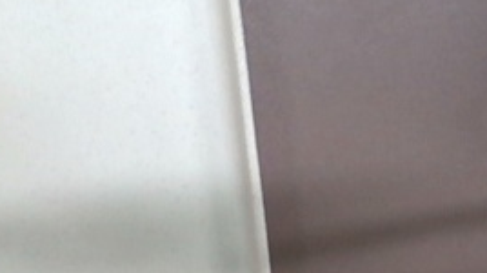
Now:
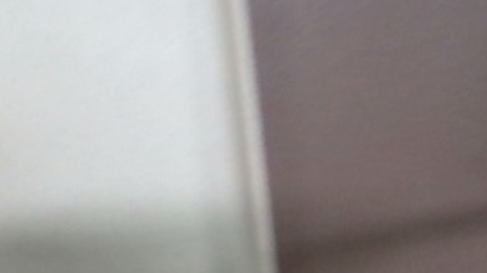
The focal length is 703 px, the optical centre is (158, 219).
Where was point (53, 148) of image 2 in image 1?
[64, 102]
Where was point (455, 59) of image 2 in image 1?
[438, 14]
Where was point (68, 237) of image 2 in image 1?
[78, 183]
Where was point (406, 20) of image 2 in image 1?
out of view
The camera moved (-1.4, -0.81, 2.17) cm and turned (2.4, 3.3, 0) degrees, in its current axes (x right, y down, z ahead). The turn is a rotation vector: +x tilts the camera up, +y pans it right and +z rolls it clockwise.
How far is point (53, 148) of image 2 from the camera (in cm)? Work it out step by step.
Same point in image 1: (64, 102)
Lens distortion: small
Without the rotation = (64, 102) rotated by (-2.4, -3.3, 0) degrees = (23, 131)
Parallax in x = 23 - 53 = -30 px
Pixels from centre = 23 - 158 = -135 px
Depth = (focal length * move right - pixels from centre * move ahead) / parallax = (703 * (-1.4) - (-135) * 2.17) / (-30) = (-984.2 - (-292.95)) / (-30) = -691.25 / (-30) = 23.0 cm
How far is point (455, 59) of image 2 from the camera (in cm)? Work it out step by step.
Same point in image 1: (438, 14)
Lens distortion: small
Without the rotation = (438, 14) rotated by (-2.4, -3.3, 0) degrees = (389, 49)
Parallax in x = 389 - 455 = -66 px
Pixels from centre = 389 - 158 = 231 px
Depth = (focal length * move right - pixels from centre * move ahead) / parallax = (703 * (-1.4) - 231 * 2.17) / (-66) = (-984.2 - 501.27) / (-66) = -1485.47 / (-66) = 22.5 cm
